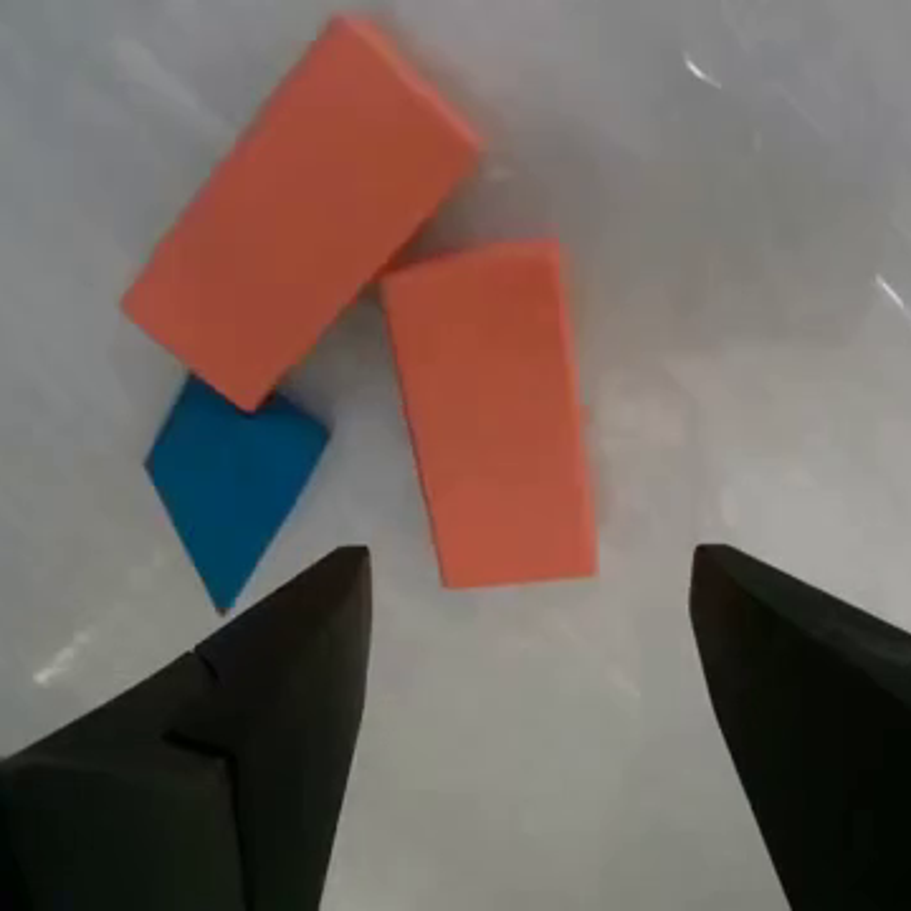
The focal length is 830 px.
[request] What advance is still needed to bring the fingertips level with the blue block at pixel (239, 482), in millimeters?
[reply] About 43 millimeters.
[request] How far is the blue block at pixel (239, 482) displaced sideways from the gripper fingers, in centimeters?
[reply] From here, 5.3 centimeters left.
